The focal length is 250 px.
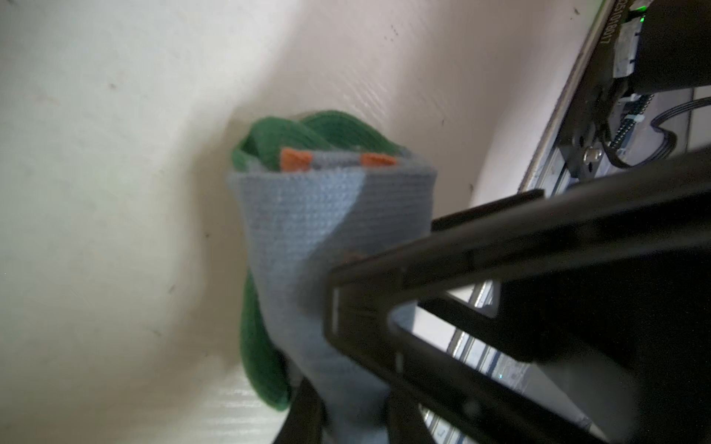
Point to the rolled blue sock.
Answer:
[327,230]

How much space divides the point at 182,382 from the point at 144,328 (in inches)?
0.94

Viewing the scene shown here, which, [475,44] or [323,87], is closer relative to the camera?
[323,87]

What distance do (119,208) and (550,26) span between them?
235mm

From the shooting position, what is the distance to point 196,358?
8.4 centimetres

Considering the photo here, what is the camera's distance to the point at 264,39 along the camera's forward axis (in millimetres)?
74

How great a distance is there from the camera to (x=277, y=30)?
75mm

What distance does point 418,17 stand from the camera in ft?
0.333

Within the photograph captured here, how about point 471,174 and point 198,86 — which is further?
point 471,174

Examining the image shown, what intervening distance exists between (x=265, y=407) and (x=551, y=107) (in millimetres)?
242

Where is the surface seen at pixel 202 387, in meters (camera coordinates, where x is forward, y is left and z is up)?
(0.087, 0.054, -0.055)

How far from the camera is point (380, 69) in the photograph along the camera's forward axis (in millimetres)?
97

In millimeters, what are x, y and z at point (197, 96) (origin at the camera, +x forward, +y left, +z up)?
(68, 43, 32)

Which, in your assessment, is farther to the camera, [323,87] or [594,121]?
[594,121]

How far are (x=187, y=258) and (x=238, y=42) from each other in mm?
61

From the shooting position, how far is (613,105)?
19.2 centimetres

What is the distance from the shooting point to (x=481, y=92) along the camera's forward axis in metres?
0.133

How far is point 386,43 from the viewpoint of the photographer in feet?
0.315
